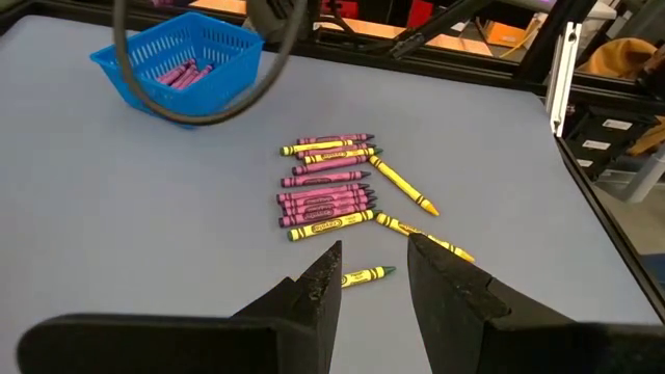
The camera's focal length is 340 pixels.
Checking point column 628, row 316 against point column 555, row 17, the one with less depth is point column 628, row 316.
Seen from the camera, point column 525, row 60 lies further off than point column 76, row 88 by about thirteen centimetres.
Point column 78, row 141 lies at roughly thirty-two centimetres from the camera.
